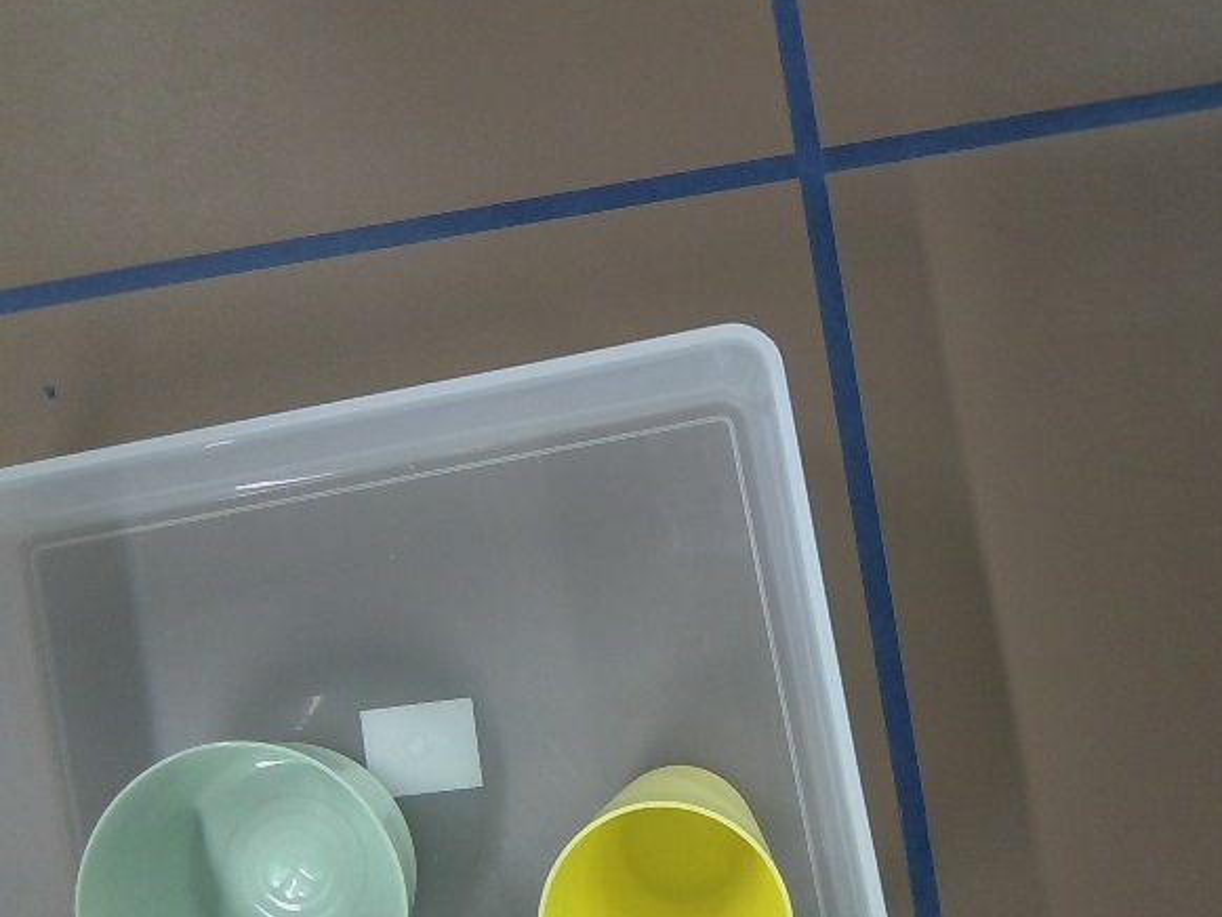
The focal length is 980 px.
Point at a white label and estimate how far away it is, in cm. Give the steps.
Location: (421, 741)
Edges: (364, 756), (479, 742)
Size in pixels = √((479 − 364)² + (756 − 742)²) = 116 px
Physical size ≈ 4.7 cm
Distance from the camera = focal length × physical size / size in pixels = 980 × 4.7 / 116 = 39.7 cm
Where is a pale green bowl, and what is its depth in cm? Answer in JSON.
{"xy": [242, 890], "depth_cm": 38.7}
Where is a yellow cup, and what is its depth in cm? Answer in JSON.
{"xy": [665, 890], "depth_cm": 37.0}
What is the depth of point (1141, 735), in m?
0.371
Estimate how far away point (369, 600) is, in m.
0.391
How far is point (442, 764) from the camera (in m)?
0.387
